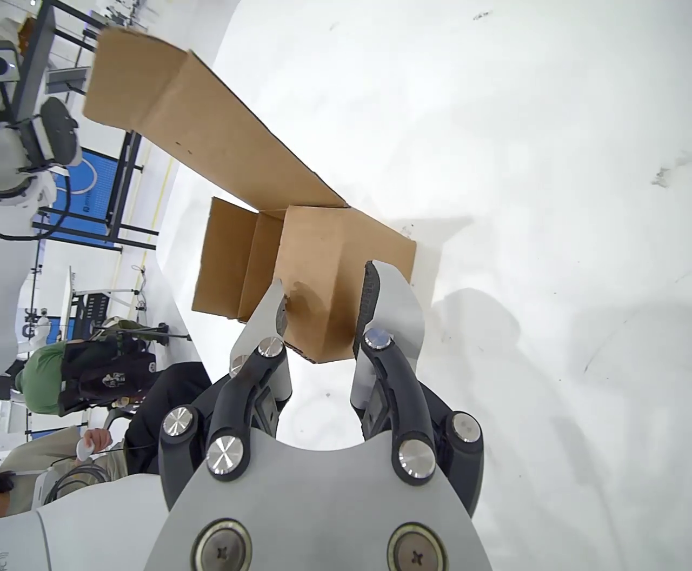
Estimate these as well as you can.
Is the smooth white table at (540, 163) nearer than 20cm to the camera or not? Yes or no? Yes.
